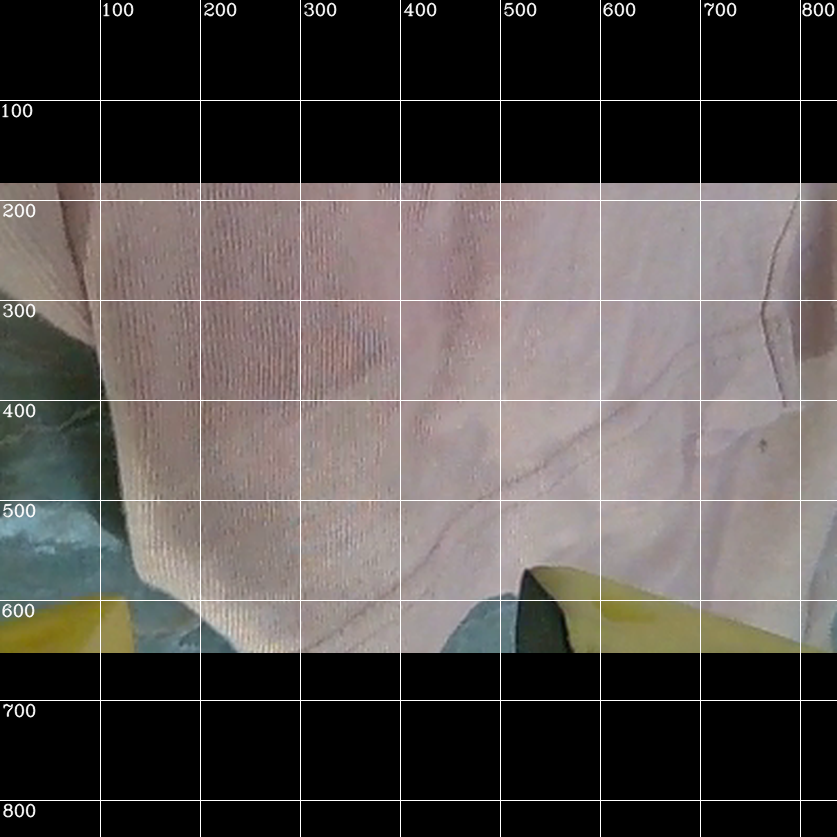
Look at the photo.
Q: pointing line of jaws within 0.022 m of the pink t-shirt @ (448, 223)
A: no
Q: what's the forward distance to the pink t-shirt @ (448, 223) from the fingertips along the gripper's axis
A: 0.057 m
